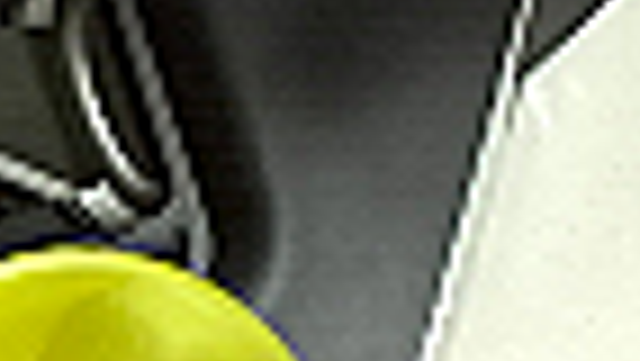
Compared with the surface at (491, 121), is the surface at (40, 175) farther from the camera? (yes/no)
No
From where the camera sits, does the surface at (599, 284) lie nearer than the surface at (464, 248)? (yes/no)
No
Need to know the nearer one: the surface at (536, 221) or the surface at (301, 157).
The surface at (301, 157) is the nearer one.
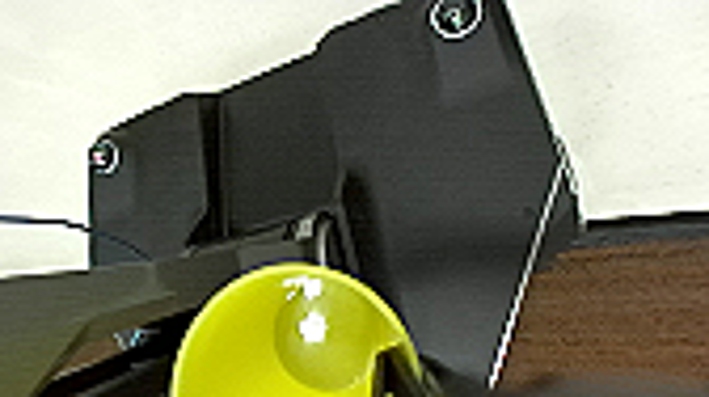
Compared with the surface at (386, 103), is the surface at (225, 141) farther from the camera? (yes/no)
Yes
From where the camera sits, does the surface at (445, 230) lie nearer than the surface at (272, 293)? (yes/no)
No
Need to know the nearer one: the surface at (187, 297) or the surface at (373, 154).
The surface at (187, 297) is the nearer one.
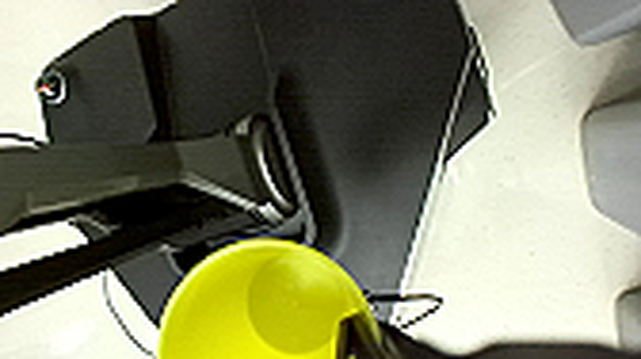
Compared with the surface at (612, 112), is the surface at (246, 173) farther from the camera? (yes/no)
No
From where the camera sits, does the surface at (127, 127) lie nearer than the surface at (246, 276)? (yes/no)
No
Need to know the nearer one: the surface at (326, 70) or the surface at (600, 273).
The surface at (326, 70) is the nearer one.
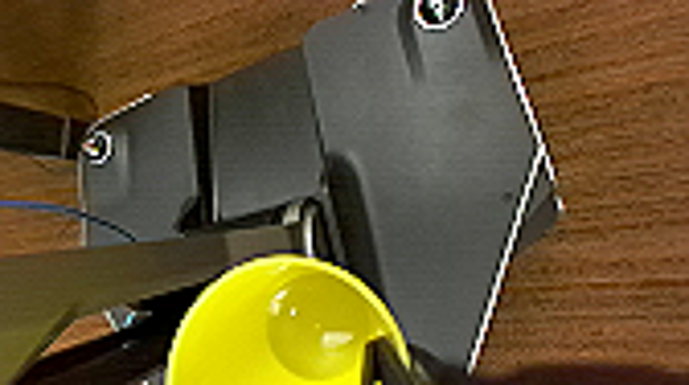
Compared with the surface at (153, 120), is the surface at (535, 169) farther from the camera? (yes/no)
No
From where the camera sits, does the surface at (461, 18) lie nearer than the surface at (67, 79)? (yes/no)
Yes
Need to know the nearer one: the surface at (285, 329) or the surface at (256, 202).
The surface at (285, 329) is the nearer one.
